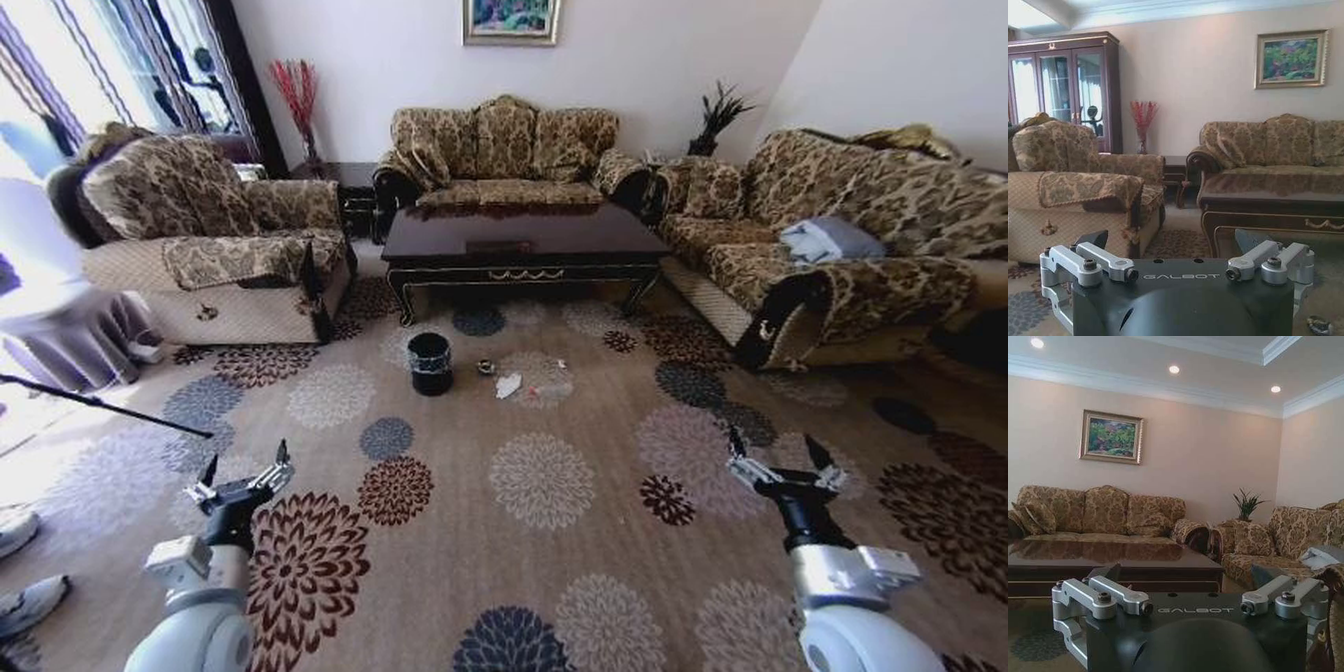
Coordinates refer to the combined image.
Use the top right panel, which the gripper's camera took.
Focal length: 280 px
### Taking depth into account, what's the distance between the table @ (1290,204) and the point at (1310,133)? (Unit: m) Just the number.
1.945

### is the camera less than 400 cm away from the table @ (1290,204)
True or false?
true

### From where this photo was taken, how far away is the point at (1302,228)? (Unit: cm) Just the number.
167.3

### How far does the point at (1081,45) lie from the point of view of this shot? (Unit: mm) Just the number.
3344

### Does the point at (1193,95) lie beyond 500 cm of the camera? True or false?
false

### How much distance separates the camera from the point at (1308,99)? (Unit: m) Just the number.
3.471

